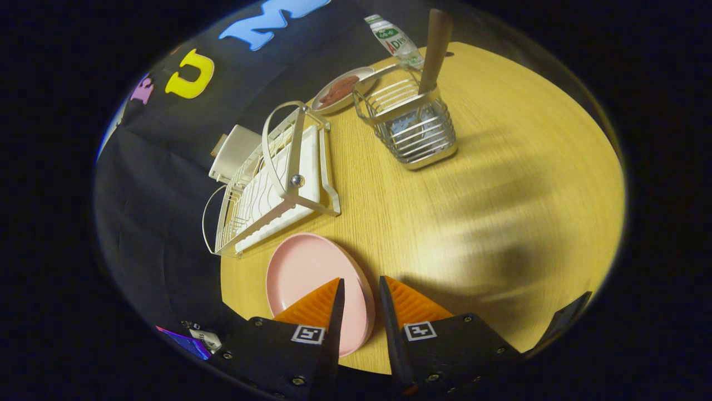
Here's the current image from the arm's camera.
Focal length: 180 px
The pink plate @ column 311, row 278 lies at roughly 0.223 metres from the camera.
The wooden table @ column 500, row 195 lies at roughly 0.132 metres from the camera.
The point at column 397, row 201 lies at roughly 0.199 metres from the camera.
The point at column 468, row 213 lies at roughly 0.147 metres from the camera.
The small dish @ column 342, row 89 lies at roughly 0.371 metres from the camera.
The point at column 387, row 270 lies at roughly 0.174 metres from the camera.
